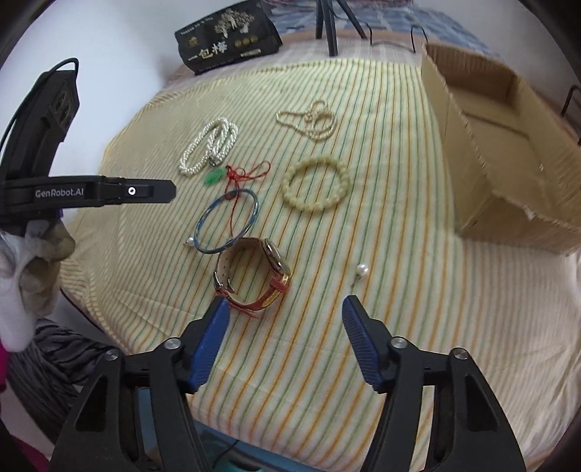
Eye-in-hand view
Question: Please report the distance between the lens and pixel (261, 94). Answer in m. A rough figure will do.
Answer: 0.28

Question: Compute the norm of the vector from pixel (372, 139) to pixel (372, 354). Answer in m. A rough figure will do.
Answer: 0.19

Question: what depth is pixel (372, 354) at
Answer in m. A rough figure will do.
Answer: 0.07

